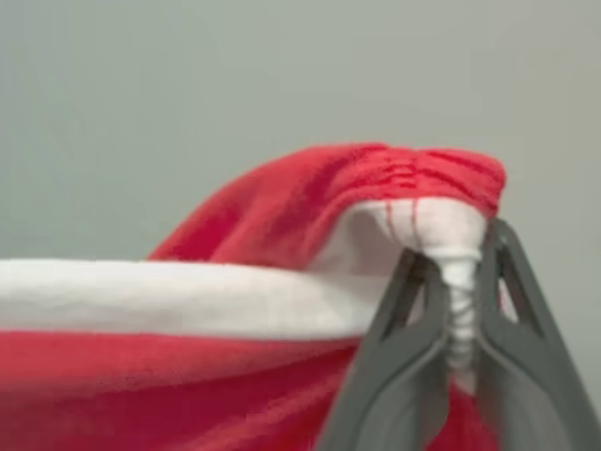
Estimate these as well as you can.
Say the depth of point x=573, y=188. Use cm. Answer in JSON.
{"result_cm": 46.2}
please estimate depth for point x=3, y=83
Use cm. Answer in JSON.
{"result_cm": 69.5}
I want to know how far point x=578, y=145 is from the camera. Use cm. Answer in JSON.
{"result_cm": 44.5}
Judging from the image, how far is point x=3, y=83 from point x=573, y=188, in cm? Answer in JSON.
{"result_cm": 54.9}
Please report the distance between the lens and point x=18, y=94. Use cm. Answer in JSON.
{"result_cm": 69.3}
